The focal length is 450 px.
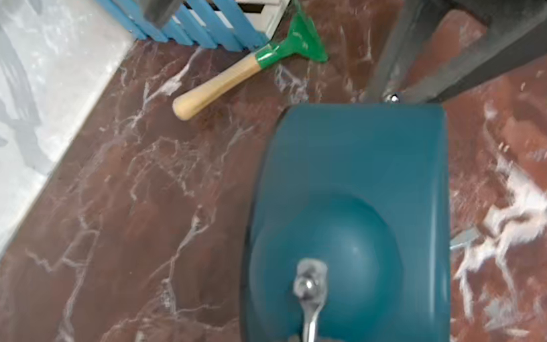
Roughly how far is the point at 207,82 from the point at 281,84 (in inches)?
3.48

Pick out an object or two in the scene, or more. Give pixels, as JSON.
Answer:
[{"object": "bright metal pin", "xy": [310, 275]}, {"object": "alarm", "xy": [354, 198]}]

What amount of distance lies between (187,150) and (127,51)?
0.200m

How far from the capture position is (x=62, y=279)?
0.438m

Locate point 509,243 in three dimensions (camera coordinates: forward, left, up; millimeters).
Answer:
(267, -142, -39)

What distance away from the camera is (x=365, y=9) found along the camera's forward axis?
0.392m

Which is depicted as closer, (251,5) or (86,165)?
(251,5)

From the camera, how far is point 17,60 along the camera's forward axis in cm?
49.5

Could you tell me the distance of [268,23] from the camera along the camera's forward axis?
0.420 meters

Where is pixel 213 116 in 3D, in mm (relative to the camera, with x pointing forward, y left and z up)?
(430, 55, 50)

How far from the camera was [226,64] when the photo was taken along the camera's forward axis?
45.1cm

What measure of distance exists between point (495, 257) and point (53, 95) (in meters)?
0.482

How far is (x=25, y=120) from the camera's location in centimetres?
51.6

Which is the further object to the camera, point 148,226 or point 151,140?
point 151,140

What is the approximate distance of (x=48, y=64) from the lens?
0.518 meters

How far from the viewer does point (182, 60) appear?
1.596 feet

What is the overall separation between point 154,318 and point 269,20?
0.260 m
